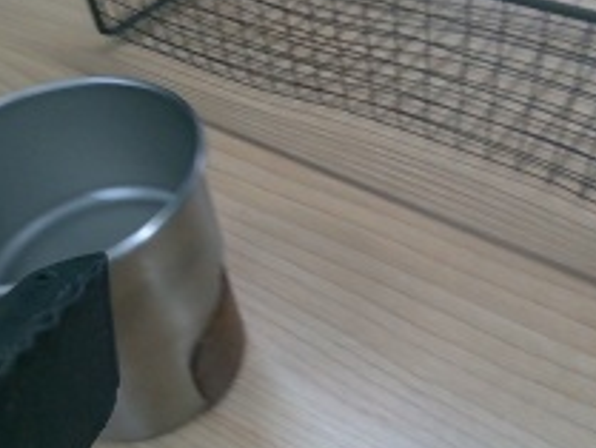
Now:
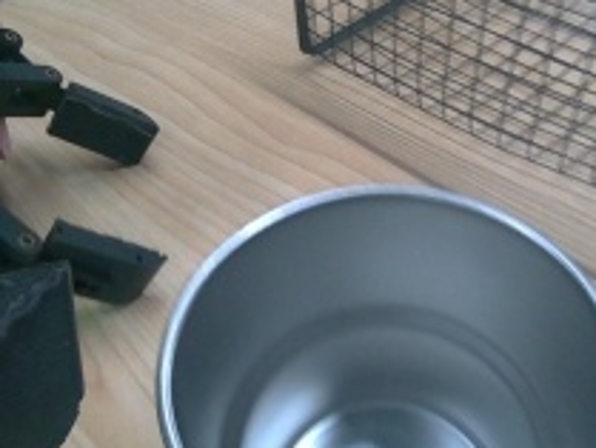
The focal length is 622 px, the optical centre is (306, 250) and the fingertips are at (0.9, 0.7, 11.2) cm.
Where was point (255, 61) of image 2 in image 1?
[62, 47]
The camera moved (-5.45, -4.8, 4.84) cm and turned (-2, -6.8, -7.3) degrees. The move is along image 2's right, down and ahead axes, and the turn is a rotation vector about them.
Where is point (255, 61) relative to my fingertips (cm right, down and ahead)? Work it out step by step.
In image 1: (62, 47)
Lens distortion: small
With the camera's turn undone = (62, 47) rotated by (2, 6.8, 7.3) degrees = (169, 6)
Disparity in x = 169 - 255 = -86 px
Pixels from centre = 169 - 306 = -137 px
Depth = (focal length * move right - pixels from centre * move ahead) / disparity = (622 * (-5.45) - (-137) * 4.84) / (-86) = (-3389.9 - (-663.08)) / (-86) = -2726.82 / (-86) = 31.7 cm
Right of the camera = (x - centre x) * depth / focal length = (255 - 306) * 31.7 / 622 = -2.6 cm
Down from the camera = (y - centre y) * depth / focal length = (61 - 250) * 31.7 / 622 = -9.6 cm
From the fingertips = (right, down, depth) - fingertips = (-2.6, -9.6, 31.7) - (0.9, 0.7, 11.2) = (-3.5, -10.3, 20.5) cm
If I closed now, would that point be between the fingertips? no
